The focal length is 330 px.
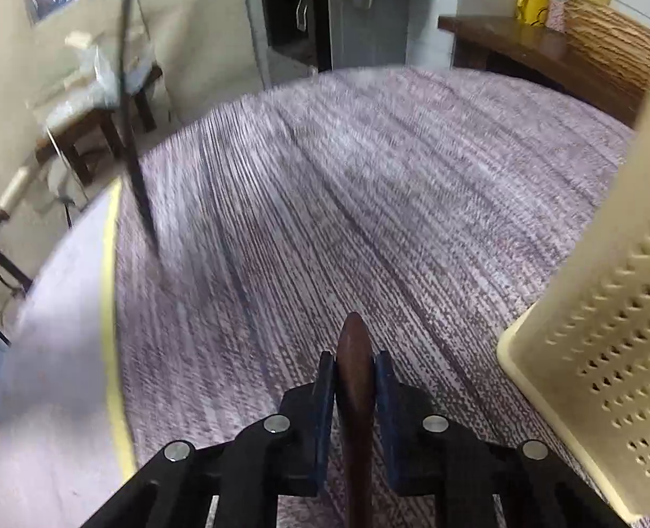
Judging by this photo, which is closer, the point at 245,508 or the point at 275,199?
the point at 245,508

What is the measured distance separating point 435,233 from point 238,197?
0.128 m

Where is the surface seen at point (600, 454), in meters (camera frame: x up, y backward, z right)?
(-0.076, -0.079, 0.109)

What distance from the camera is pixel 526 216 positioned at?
0.175 meters

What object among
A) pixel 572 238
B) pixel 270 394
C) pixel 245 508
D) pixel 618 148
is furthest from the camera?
pixel 618 148

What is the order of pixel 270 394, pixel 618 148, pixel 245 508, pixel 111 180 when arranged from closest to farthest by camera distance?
pixel 245 508 → pixel 270 394 → pixel 618 148 → pixel 111 180

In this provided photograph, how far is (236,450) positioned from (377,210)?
153 mm

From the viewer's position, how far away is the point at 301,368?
0.141 meters

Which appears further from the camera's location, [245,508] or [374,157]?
[374,157]

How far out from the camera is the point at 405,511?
0.099 metres

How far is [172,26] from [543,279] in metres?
1.019

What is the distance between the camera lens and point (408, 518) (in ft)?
0.318

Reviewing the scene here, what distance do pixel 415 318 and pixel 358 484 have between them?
0.080m

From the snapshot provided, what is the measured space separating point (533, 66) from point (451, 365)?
0.587m

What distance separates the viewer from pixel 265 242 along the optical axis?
0.186 metres

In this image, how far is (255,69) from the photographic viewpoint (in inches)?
36.21

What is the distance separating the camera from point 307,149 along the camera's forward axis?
0.765 ft

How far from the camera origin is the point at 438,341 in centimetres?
14.0

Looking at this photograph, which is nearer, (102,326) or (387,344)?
(387,344)

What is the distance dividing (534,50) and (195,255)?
2.034 feet

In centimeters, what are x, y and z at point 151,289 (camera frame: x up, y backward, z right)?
(-1.4, -17.9, -10.6)

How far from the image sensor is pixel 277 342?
15.0cm

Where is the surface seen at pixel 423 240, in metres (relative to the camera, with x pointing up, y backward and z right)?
(0.013, -0.173, 0.053)
